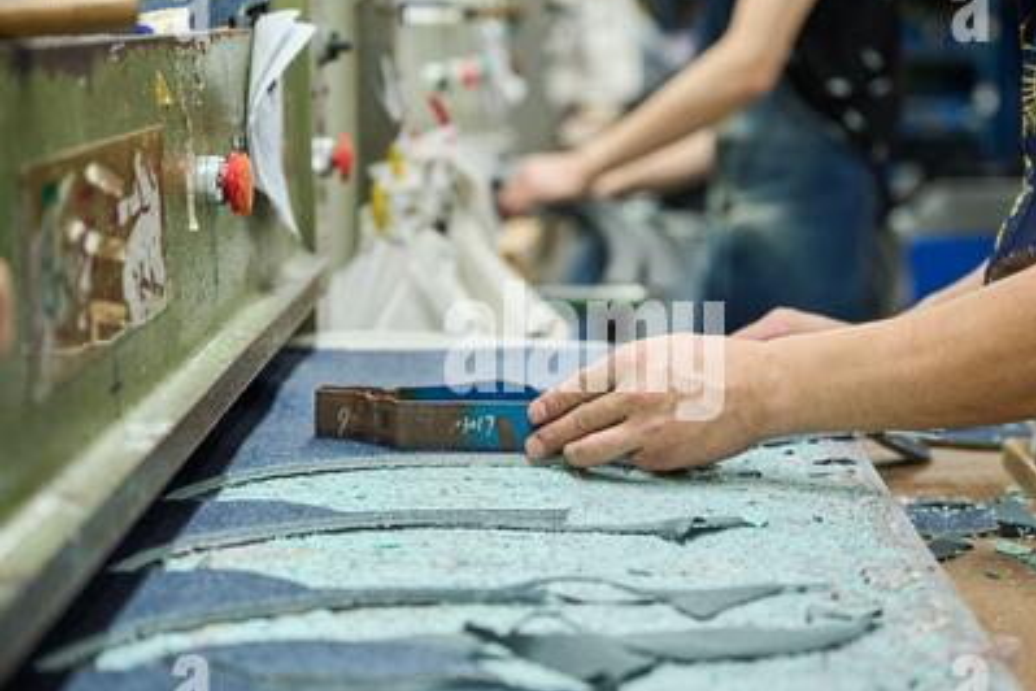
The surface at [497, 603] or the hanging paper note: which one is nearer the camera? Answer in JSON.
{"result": "surface at [497, 603]"}
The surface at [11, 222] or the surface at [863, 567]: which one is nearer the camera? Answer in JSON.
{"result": "surface at [11, 222]"}
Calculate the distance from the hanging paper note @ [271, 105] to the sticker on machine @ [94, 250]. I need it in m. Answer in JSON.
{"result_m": 0.65}
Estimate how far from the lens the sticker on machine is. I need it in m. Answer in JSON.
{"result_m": 1.77}
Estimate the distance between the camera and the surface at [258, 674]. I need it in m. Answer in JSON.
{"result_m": 1.68}
